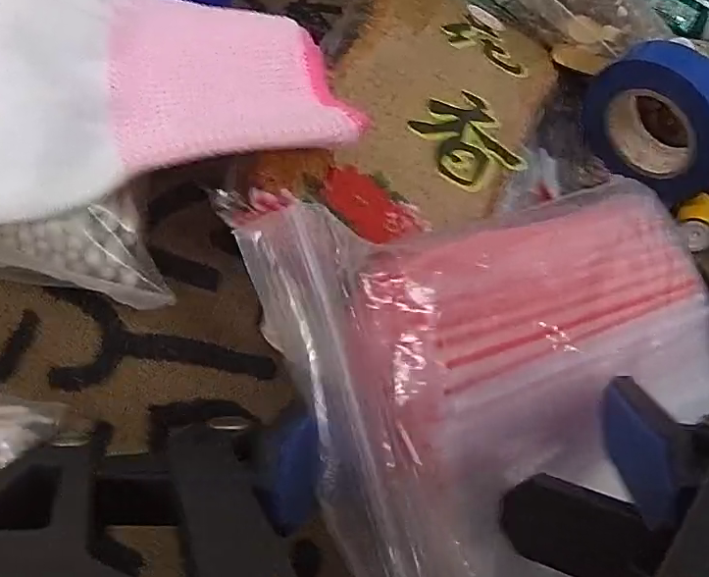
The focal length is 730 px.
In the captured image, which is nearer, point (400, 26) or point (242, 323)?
point (242, 323)

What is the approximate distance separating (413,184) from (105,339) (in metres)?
0.08

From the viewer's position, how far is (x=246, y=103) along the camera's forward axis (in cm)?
16.2

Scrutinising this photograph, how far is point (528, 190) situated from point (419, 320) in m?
0.08

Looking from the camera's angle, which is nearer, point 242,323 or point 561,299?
point 561,299

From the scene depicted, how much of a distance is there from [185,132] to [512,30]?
16.5 cm

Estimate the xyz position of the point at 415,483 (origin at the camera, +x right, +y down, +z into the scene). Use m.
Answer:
(0.010, 0.036, 0.131)

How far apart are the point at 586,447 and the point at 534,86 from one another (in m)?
0.14

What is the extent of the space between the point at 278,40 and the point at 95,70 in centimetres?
4.8

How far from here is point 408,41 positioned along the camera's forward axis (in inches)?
8.48

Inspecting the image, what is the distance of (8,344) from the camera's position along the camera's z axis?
15.1cm

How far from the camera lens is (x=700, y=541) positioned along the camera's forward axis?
69mm

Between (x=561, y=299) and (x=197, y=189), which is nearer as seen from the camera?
(x=561, y=299)

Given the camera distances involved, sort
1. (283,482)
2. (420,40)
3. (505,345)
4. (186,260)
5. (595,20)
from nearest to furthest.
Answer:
(283,482), (505,345), (186,260), (420,40), (595,20)

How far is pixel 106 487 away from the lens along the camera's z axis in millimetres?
94

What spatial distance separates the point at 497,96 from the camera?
21.6 centimetres

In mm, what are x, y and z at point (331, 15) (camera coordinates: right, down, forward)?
(-10, -100, 257)

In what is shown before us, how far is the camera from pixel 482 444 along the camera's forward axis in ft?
0.45

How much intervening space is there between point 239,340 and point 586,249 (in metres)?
0.09

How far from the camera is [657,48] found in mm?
230

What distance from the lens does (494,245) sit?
0.15 meters

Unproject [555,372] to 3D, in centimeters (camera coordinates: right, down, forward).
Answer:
(4.1, 1.8, 14.7)

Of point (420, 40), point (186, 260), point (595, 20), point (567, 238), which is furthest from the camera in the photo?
point (595, 20)
